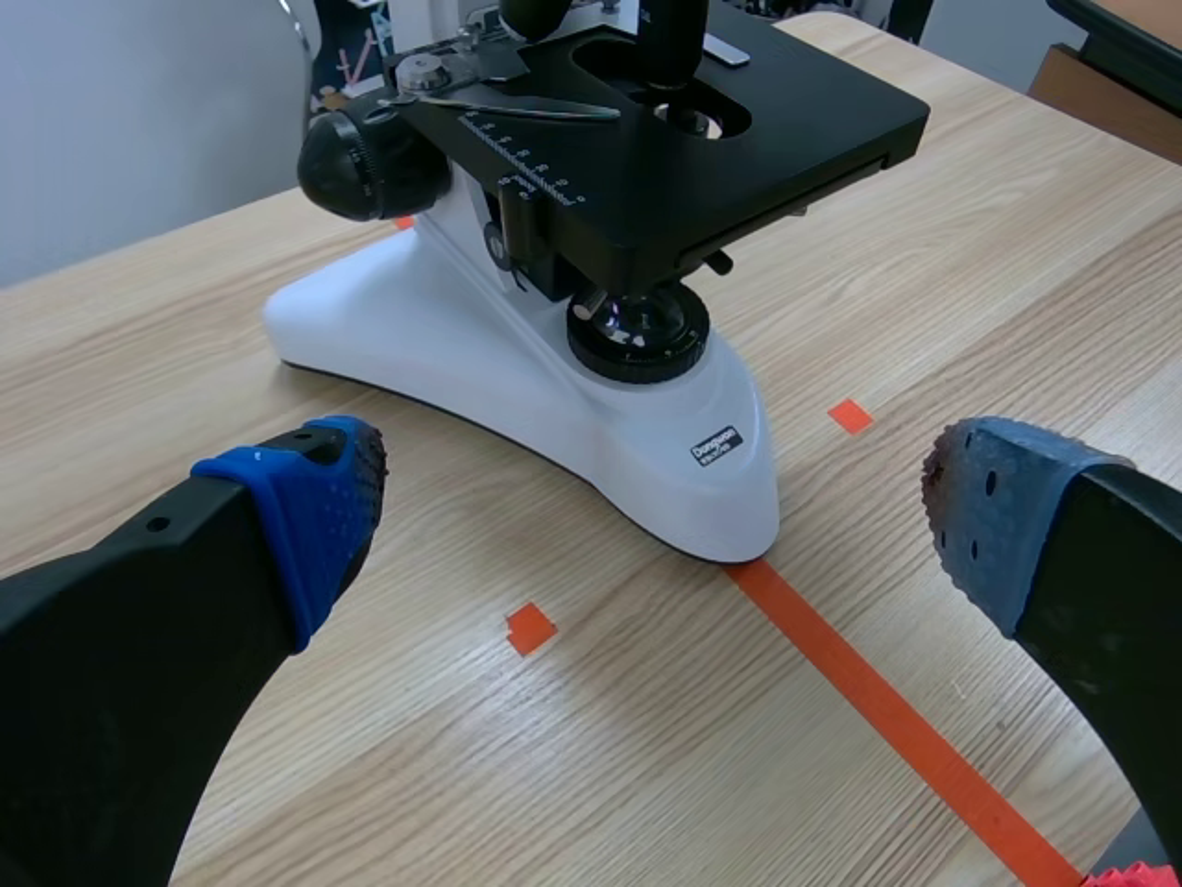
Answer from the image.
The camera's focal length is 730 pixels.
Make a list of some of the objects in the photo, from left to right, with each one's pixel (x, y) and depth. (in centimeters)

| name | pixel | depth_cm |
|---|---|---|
| orange tape square | [529, 627] | 32.6 |
| white and black microscope | [564, 169] | 21.7 |
| orange tape square | [848, 414] | 40.8 |
| orange tape strip | [1022, 849] | 27.4 |

